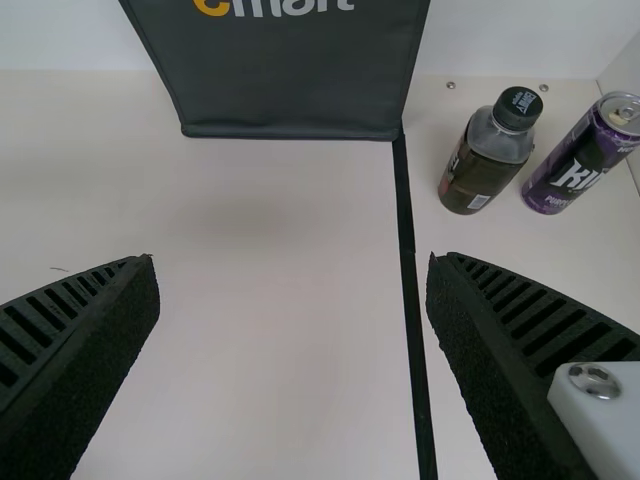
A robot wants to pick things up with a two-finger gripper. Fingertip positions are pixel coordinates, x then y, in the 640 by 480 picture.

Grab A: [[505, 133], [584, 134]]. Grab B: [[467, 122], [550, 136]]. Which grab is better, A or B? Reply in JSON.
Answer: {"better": "B", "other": "finger_hits_object"}

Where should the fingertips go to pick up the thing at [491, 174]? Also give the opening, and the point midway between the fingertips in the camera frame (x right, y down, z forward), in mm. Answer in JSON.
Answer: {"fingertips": [[472, 96], [552, 138]], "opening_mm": 87, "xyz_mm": [188, -121, 386]}

